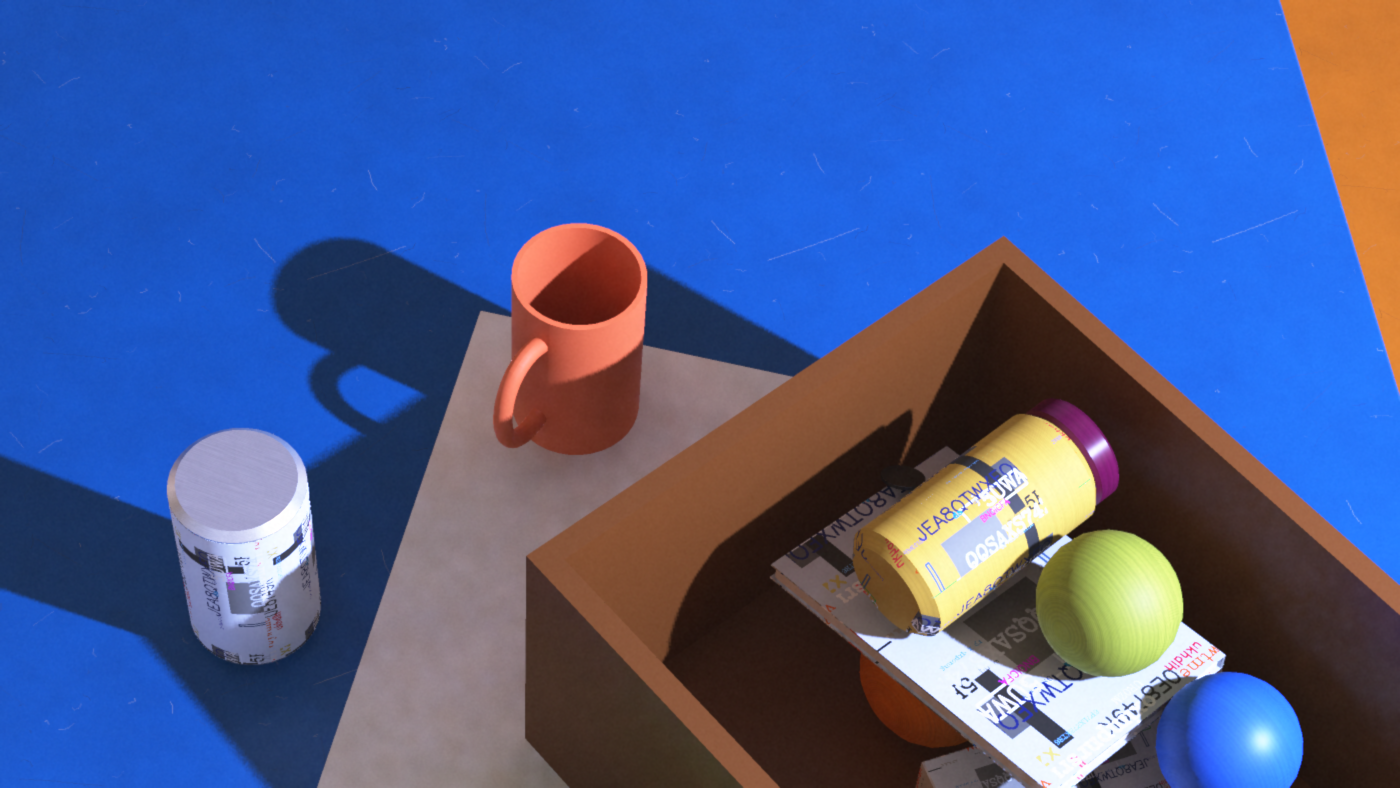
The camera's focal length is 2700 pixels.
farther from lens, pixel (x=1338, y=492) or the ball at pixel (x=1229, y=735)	pixel (x=1338, y=492)
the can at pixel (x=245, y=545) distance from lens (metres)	1.27
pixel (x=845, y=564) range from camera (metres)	1.31
